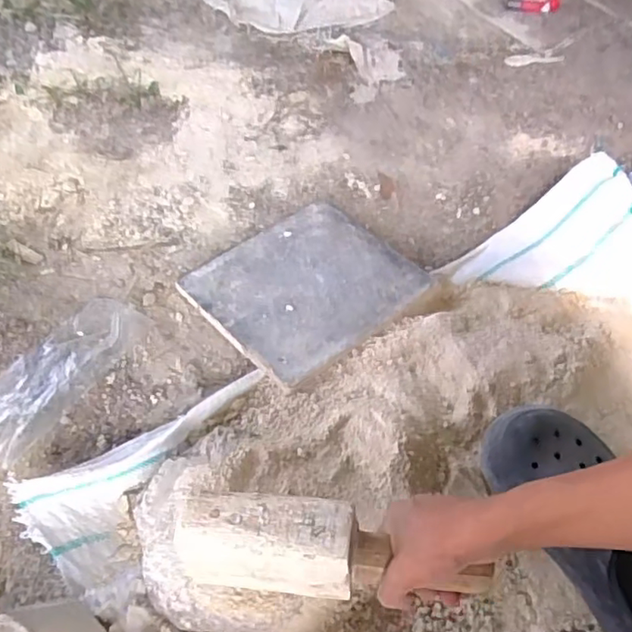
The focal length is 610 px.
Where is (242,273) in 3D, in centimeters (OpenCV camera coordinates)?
(-9.4, -5.3, 81.1)

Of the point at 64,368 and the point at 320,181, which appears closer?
the point at 64,368

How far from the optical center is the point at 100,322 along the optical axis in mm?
777

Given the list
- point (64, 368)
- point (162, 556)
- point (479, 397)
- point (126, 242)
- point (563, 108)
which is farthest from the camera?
point (563, 108)

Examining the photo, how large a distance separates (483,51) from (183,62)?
1.737ft

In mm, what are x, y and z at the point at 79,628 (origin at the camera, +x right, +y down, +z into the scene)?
(-209, 276, 524)

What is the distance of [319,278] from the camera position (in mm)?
792

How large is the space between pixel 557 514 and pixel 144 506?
0.38m

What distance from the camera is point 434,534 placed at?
43.0 centimetres

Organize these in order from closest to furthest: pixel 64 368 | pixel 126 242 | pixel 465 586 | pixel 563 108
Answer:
pixel 465 586
pixel 64 368
pixel 126 242
pixel 563 108

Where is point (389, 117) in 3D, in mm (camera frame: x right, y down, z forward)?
(121, -318, 1019)

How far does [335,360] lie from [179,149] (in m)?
0.47

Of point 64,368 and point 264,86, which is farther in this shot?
point 264,86

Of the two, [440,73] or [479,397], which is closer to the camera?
[479,397]

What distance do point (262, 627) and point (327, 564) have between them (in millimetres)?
132

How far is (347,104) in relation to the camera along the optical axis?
103.4cm

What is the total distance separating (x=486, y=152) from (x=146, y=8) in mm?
681

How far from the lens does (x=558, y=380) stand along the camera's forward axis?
0.65 m

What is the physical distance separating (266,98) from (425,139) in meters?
0.27

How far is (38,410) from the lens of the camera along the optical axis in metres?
0.69

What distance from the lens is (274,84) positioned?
1059 millimetres

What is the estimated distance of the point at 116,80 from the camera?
106.4cm

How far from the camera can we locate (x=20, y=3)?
3.872 feet
